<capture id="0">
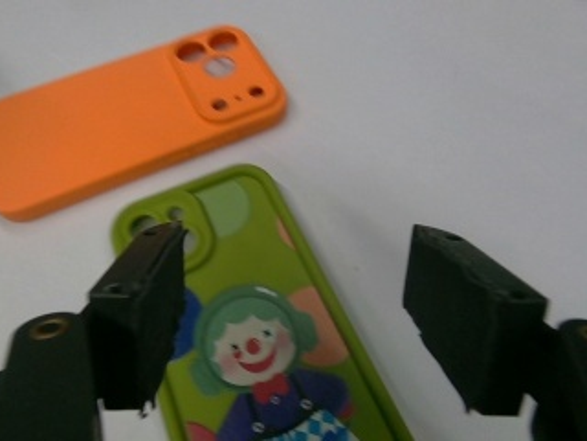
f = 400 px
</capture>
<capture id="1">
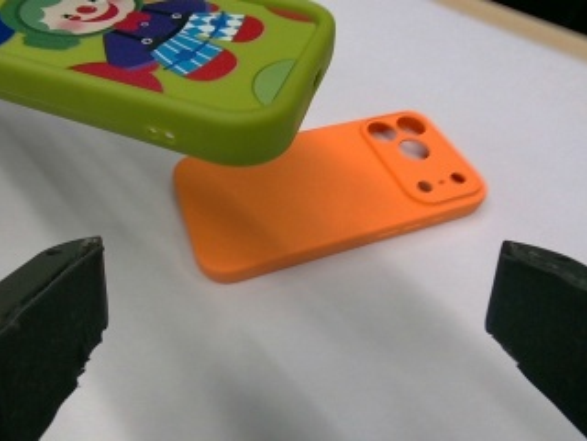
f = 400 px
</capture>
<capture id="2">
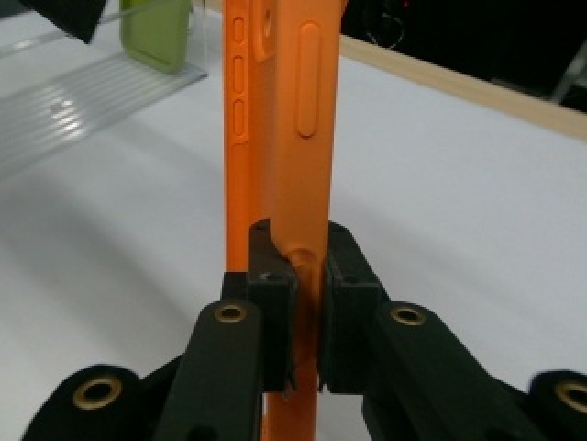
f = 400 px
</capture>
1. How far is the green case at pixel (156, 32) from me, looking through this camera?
0.329m
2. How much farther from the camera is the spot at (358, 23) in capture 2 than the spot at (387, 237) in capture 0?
1.193m
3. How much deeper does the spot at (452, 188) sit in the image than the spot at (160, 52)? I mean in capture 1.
0.101m
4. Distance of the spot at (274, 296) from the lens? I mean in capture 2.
0.073m
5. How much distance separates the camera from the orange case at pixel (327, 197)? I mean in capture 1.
0.197m
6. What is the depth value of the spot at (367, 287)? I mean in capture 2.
0.074m
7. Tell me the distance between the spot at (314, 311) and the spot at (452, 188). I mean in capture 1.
0.095m
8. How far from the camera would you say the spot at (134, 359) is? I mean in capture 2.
0.172m
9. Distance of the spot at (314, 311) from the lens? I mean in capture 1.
0.171m
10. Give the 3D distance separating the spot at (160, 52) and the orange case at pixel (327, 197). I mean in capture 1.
0.112m
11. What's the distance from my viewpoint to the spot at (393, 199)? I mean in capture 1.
0.200m
